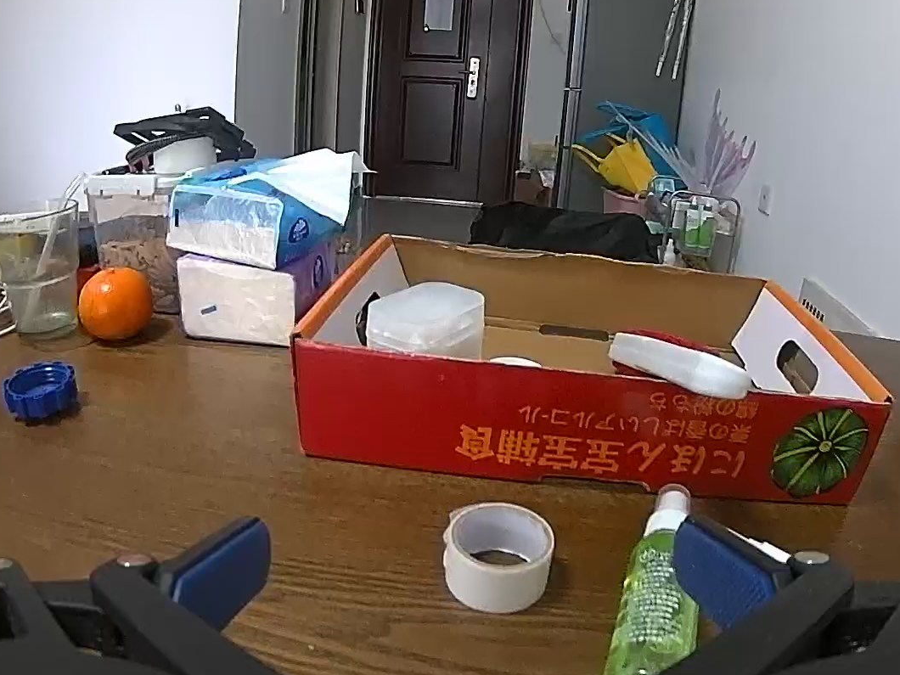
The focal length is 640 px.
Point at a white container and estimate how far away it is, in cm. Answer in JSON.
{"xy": [427, 318], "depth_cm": 32.6}
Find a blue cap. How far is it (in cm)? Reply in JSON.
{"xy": [41, 391], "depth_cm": 35.8}
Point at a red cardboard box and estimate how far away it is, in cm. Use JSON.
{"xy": [573, 418], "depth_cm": 31.5}
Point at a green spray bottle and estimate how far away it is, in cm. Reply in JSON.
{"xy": [658, 617], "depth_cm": 21.3}
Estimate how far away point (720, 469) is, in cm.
32.3
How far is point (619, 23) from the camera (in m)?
2.630
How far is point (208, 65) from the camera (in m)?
2.368
